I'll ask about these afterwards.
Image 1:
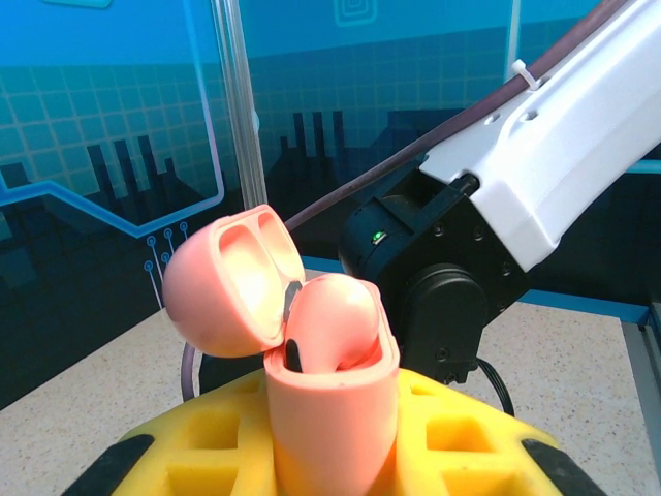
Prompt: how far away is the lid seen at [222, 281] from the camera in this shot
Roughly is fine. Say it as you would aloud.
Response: Five centimetres

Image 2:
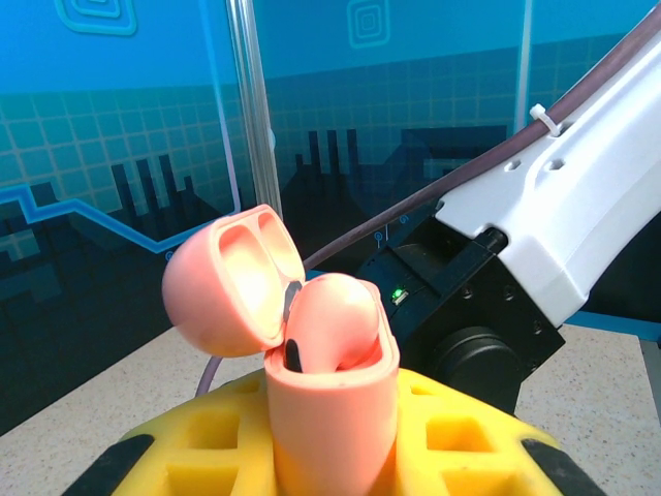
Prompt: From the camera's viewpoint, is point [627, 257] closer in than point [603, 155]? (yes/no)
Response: No

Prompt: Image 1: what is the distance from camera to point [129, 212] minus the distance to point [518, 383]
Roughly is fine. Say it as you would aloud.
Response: Seventeen centimetres

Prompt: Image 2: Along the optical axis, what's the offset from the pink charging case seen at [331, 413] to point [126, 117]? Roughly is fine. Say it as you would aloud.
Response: Fifty-six centimetres

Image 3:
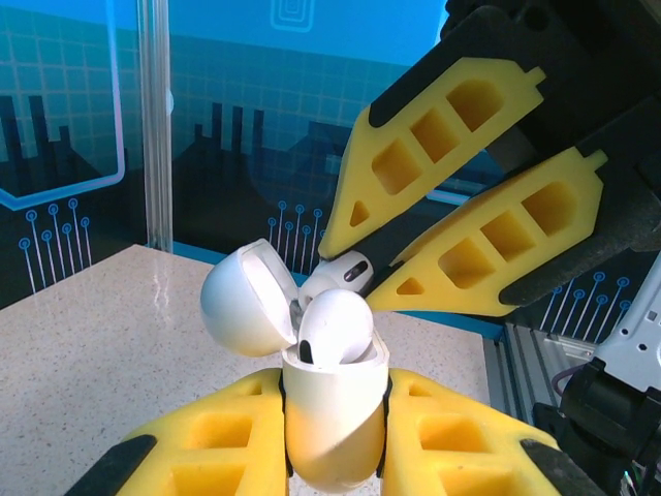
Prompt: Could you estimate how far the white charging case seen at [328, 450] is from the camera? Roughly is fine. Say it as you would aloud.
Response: Seven centimetres

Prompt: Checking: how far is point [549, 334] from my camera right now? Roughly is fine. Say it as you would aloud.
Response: Seventy-one centimetres

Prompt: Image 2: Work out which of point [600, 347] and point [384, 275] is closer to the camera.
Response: Point [384, 275]

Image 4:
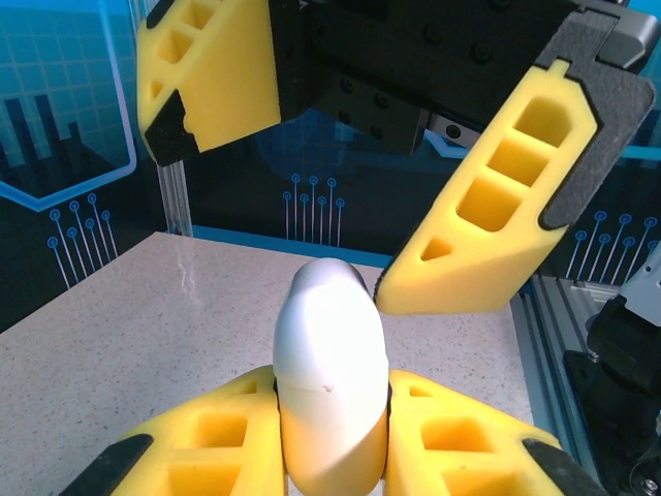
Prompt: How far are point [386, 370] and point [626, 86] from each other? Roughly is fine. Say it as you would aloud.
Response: Eight centimetres

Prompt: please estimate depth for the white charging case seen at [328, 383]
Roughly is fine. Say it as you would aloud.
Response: Seven centimetres

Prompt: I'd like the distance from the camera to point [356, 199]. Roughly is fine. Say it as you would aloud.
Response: Seventy-seven centimetres

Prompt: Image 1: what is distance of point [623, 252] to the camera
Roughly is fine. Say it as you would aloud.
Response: Sixty centimetres

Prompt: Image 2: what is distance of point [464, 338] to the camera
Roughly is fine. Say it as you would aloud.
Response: Fourteen centimetres

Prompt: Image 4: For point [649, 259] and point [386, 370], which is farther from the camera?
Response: Point [649, 259]

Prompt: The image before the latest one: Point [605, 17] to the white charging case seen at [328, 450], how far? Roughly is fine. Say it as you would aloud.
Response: Eleven centimetres

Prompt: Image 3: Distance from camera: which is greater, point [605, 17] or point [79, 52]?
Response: Point [79, 52]

